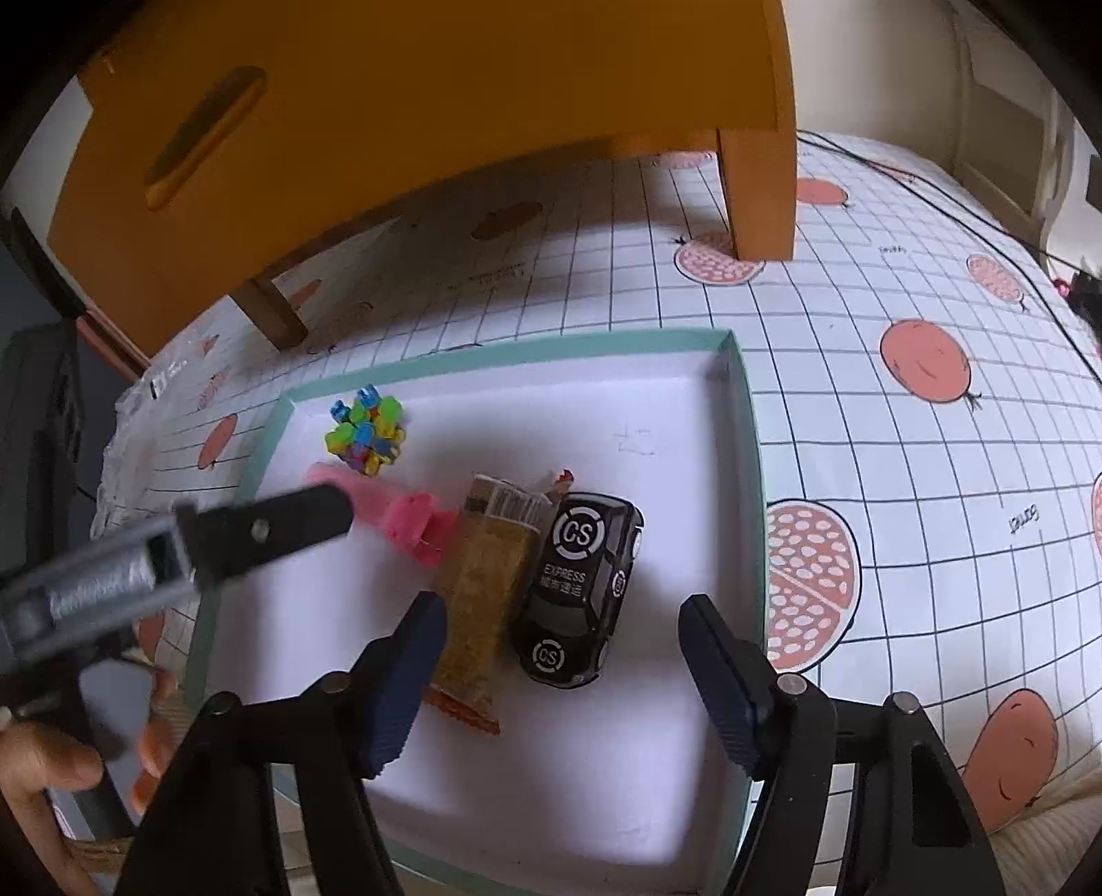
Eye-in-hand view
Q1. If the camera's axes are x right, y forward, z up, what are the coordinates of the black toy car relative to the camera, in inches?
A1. (0.4, 5.4, -1.3)

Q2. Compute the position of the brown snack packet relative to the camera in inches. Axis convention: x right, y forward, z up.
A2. (-1.0, 6.0, -1.4)

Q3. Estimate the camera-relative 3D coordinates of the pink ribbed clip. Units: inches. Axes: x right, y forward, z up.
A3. (-2.3, 6.6, -0.6)

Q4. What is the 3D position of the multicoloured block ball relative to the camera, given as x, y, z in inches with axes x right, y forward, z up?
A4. (-3.8, 7.8, 1.1)

